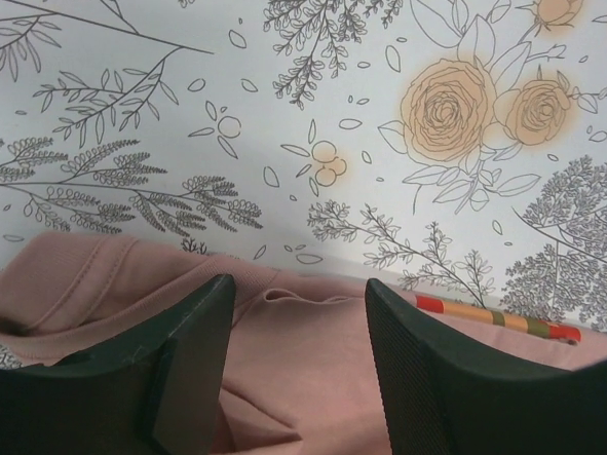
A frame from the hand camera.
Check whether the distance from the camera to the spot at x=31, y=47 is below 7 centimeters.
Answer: nope
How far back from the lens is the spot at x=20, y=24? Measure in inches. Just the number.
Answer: 4.9
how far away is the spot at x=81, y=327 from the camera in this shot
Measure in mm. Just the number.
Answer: 134
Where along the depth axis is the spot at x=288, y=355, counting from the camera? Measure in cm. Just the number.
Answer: 17.8
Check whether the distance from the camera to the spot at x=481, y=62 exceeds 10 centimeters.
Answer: yep
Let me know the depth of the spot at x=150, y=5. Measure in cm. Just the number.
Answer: 13.0
